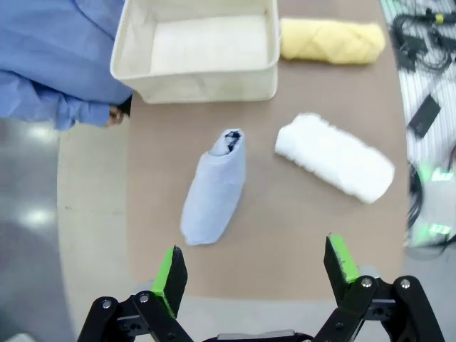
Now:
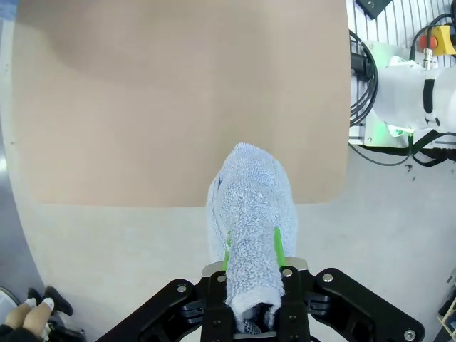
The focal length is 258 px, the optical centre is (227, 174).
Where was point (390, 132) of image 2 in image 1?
[430, 234]
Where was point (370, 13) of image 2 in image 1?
[419, 133]
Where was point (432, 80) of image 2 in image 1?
out of view
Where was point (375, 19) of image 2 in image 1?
[422, 138]
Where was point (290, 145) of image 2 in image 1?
[363, 255]
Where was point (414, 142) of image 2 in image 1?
[450, 238]
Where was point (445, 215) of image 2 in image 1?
out of view
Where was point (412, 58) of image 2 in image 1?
[450, 169]
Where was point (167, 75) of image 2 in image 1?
[279, 201]
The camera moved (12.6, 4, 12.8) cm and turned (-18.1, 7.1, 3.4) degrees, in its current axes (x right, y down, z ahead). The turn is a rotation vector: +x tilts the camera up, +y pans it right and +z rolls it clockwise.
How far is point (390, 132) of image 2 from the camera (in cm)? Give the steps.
Match in image 1: (430, 234)
Lens distortion: too large to triangulate
Depth by eye ≈ 50.5 cm
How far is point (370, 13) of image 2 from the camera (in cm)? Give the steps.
Match in image 1: (419, 133)
Lens distortion: too large to triangulate
Depth by eye ≈ 43.1 cm
